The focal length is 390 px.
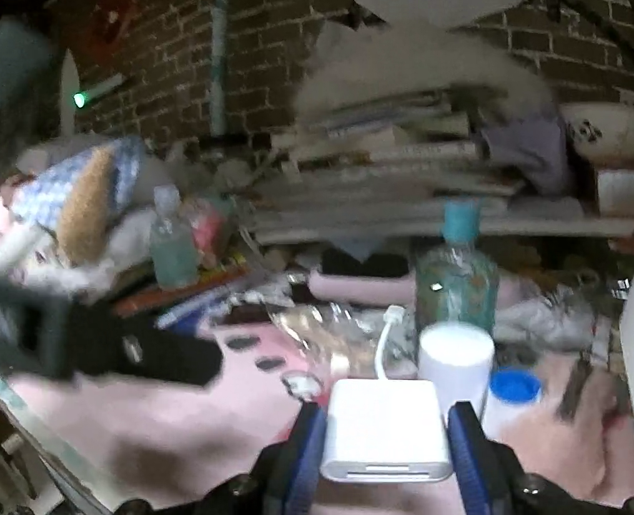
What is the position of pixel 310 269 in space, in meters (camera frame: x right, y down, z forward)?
(-0.008, 0.013, 0.434)

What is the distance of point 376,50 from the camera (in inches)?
19.83

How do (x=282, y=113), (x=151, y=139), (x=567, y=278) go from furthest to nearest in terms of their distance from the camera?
(x=151, y=139)
(x=282, y=113)
(x=567, y=278)

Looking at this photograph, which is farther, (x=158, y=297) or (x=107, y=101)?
(x=107, y=101)

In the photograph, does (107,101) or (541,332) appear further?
(107,101)

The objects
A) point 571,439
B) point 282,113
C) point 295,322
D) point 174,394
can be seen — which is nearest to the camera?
point 571,439

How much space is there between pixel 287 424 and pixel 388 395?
0.11 meters

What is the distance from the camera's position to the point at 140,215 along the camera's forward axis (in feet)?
1.27

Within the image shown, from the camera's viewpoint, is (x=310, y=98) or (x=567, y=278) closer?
(x=567, y=278)

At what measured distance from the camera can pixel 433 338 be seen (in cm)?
19.1

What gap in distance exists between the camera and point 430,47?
1.565ft

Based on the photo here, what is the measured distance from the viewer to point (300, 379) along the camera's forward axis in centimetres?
25.1

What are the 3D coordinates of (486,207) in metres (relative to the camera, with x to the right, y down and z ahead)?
(0.153, -0.050, 0.326)

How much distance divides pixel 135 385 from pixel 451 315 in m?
0.23

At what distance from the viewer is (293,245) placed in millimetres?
466

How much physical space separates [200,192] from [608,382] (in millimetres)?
551

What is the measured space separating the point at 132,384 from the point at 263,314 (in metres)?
0.14

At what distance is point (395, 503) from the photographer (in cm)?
14.7

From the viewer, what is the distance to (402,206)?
36.6cm

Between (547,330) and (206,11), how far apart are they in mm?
1001

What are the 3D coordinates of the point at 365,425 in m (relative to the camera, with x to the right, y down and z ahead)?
(0.014, 0.054, 0.113)

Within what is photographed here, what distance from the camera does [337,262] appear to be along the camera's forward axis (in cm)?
35.5

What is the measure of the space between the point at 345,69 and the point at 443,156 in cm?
23.2
